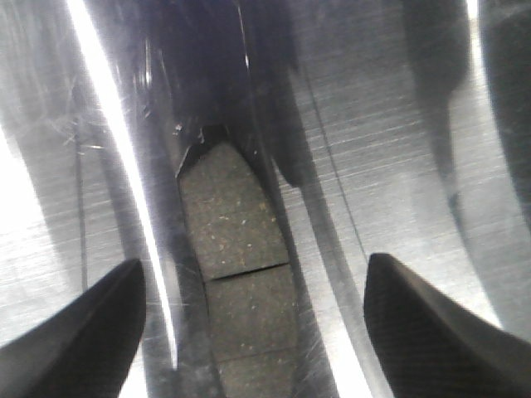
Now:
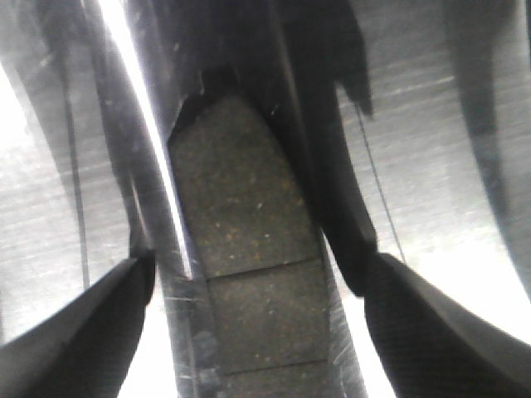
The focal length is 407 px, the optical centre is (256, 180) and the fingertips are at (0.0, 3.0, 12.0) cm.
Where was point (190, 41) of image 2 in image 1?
[194, 107]
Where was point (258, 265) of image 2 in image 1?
[243, 268]
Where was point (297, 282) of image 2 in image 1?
[272, 282]
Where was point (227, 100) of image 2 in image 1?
[220, 146]
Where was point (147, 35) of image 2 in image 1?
[163, 103]
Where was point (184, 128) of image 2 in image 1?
[189, 167]
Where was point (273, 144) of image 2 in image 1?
[253, 177]
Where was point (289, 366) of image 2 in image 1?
[268, 353]
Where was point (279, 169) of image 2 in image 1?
[257, 194]
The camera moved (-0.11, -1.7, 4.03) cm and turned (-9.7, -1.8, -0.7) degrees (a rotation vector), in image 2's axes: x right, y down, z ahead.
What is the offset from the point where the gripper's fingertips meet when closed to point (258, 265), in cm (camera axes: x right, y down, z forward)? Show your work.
Same point in image 1: (243, 268)
Lens distortion: small
With the camera's turn undone = (243, 268) rotated by (9.7, 1.8, 0.7) degrees = (255, 198)
Shift in y = 198 - 265 = -67 px
Pixels from centre = 198 - 180 = 18 px
Depth = (focal length * move down - pixels from centre * move ahead) / shift = (407 * (-1.7) - 18 * 4.03) / (-67) = (-691.9 - 72.54) / (-67) = -764.44 / (-67) = 11.4 cm
Right of the camera = (x - centre x) * depth / focal length = (258 - 256) * 11.4 / 407 = 0.1 cm
Down from the camera = (y - centre y) * depth / focal length = (265 - 180) * 11.4 / 407 = 2.4 cm
From the fingertips = (right, down, depth) - fingertips = (0.1, 2.4, 11.4) - (0.0, 3.0, 12.0) = (0.1, -0.6, -0.6) cm
Between the fingers? yes
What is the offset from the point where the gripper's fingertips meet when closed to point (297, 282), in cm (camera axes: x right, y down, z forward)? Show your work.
Same point in image 1: (272, 282)
Lens distortion: small
With the camera's turn undone = (272, 282) rotated by (9.7, 1.8, 0.7) degrees = (283, 211)
Shift in y = 211 - 282 = -71 px
Pixels from centre = 211 - 180 = 31 px
Depth = (focal length * move down - pixels from centre * move ahead) / shift = (407 * (-1.7) - 31 * 4.03) / (-71) = (-691.9 - 124.93) / (-71) = -816.83 / (-71) = 11.5 cm
Right of the camera = (x - centre x) * depth / focal length = (297 - 256) * 11.5 / 407 = 1.2 cm
Down from the camera = (y - centre y) * depth / focal length = (282 - 180) * 11.5 / 407 = 2.9 cm
From the fingertips = (right, down, depth) - fingertips = (1.2, 2.9, 11.5) - (0.0, 3.0, 12.0) = (1.2, -0.1, -0.5) cm
Between the fingers? yes
